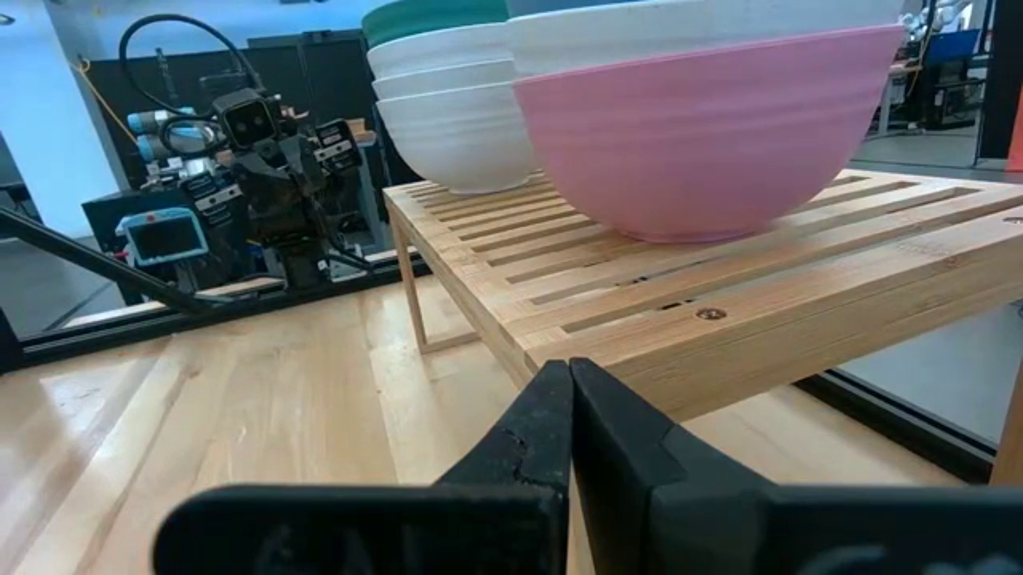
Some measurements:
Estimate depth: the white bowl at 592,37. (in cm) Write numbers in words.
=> seventeen centimetres
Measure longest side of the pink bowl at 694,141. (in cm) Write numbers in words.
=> eleven centimetres
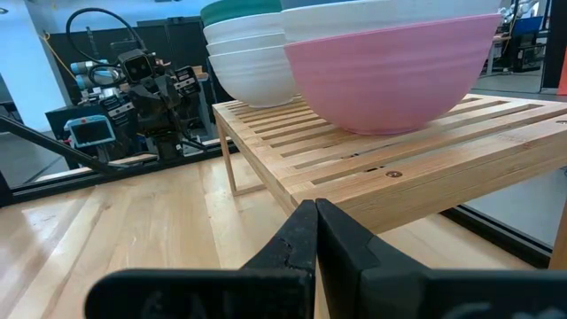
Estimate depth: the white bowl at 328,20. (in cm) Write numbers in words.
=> seventeen centimetres
